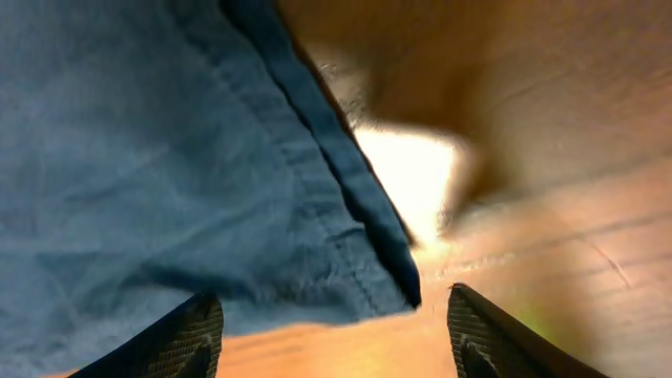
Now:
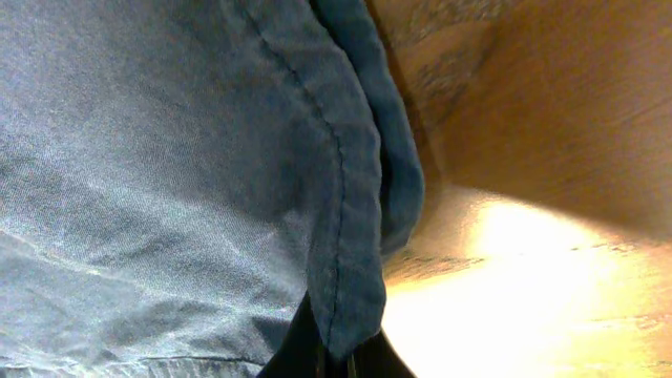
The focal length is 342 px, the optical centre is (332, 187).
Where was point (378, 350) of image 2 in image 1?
on the gripper
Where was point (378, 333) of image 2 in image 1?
on the gripper
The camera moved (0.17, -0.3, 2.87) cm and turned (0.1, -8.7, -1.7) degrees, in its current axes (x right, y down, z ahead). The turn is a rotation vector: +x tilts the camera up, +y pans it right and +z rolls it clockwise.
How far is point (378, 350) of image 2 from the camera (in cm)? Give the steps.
Match in image 1: it moves with the camera, so can't triangulate
Estimated depth ≈ 6.1 cm
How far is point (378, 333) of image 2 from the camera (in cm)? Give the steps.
Match in image 1: it moves with the camera, so can't triangulate
Estimated depth ≈ 6.8 cm
